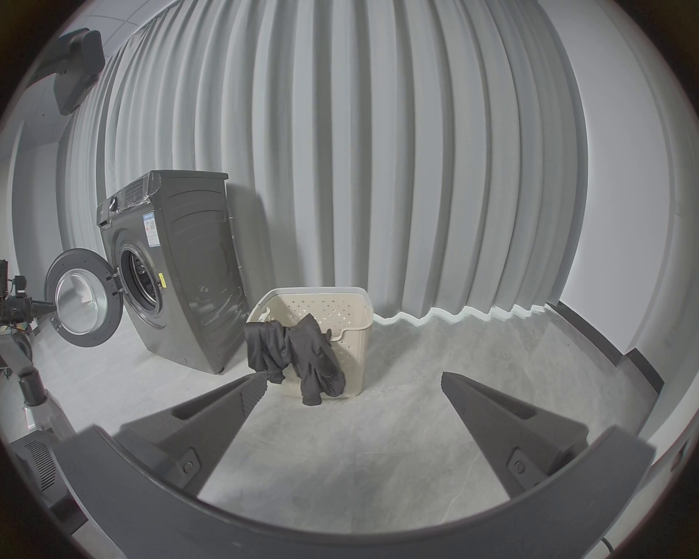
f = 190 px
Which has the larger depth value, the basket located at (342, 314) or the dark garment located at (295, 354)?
The basket
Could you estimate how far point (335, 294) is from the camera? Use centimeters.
Approximately 72.2 centimeters
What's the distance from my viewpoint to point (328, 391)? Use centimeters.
Approximately 52.3 centimeters
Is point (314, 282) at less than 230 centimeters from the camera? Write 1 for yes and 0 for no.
1
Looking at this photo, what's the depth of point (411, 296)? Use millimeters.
Approximately 1050 millimeters
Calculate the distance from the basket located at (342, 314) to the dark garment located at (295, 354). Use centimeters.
Approximately 30.3 centimeters
